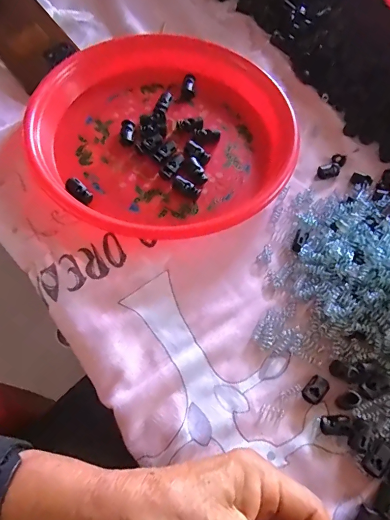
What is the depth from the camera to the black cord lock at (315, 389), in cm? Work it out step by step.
Edges: (324, 378), (306, 401)
Physical size across the view ≈ 2.1 cm
Size in the image = √((324 − 306)² + (401 − 378)²) = 29 px
Focal length ≈ 380 px
Depth = focal length × physical size ÷ size in the image = 380 × 2.1 ÷ 29 = 27.5 cm
